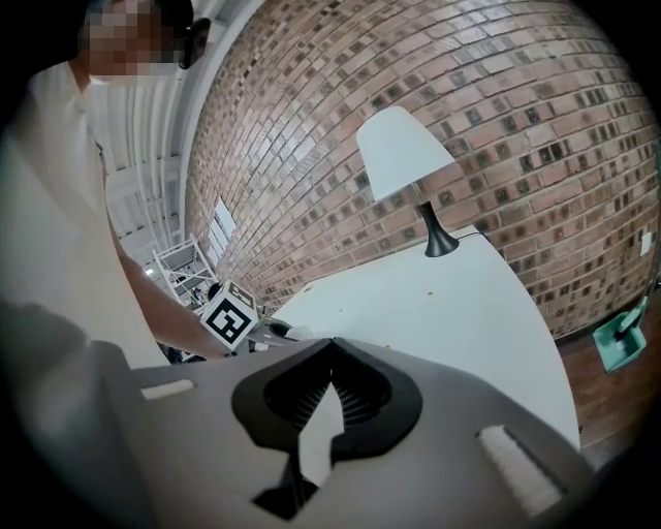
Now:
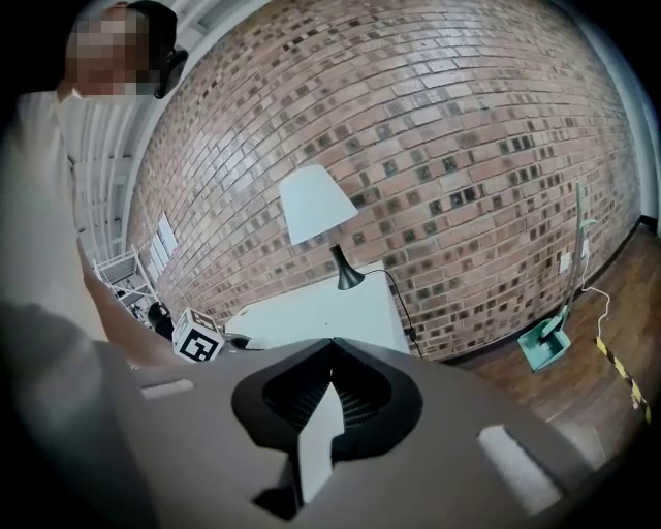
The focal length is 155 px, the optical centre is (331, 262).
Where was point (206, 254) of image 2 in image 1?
[266, 232]
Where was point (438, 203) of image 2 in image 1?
[528, 158]
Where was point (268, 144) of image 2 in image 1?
[328, 104]
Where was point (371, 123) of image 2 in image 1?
[443, 71]
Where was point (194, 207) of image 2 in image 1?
[251, 185]
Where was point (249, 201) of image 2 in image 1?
[312, 168]
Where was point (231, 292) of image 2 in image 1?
[293, 269]
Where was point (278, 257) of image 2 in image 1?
[347, 227]
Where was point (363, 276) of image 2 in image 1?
[457, 241]
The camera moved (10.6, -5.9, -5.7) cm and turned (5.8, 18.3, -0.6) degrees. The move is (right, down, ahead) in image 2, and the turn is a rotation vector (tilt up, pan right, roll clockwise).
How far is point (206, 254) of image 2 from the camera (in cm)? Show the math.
Same point in image 1: (266, 232)
Lens distortion: too large to triangulate
Depth ≈ 80.2 cm
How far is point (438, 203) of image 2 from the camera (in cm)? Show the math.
Same point in image 1: (528, 158)
Lens distortion: too large to triangulate
Depth ≈ 44.4 cm
